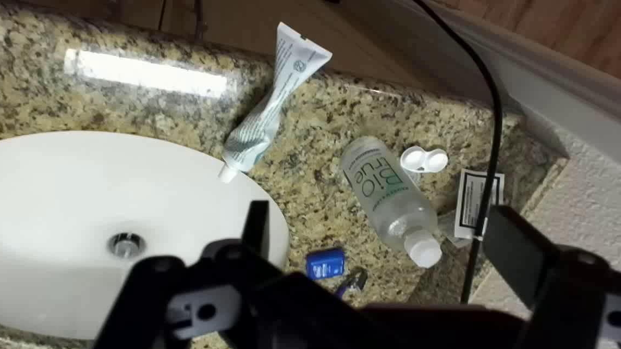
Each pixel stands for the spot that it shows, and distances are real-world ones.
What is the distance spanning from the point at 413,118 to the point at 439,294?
0.905 feet

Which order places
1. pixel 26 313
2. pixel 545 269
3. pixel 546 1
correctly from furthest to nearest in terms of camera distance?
1. pixel 546 1
2. pixel 26 313
3. pixel 545 269

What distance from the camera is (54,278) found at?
487mm

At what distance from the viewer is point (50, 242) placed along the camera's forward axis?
44.9cm

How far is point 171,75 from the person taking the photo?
13.70 inches

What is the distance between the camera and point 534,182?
42.6 cm

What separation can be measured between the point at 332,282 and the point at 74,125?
0.38m

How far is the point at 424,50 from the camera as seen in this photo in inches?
25.19

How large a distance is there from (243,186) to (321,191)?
0.296 ft

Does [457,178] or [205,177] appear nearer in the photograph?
[205,177]

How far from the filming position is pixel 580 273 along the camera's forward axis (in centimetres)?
10.9

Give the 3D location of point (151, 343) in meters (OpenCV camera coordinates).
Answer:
(-0.032, 0.034, 0.080)

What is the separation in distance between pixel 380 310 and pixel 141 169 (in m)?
0.36

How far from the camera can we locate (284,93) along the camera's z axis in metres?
0.34

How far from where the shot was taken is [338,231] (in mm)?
509

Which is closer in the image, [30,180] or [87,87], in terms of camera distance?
[87,87]

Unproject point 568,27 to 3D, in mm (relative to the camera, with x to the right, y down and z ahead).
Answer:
(961, -549, 1494)

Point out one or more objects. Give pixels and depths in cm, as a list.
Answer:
- sink [41, 201]: 40.6 cm
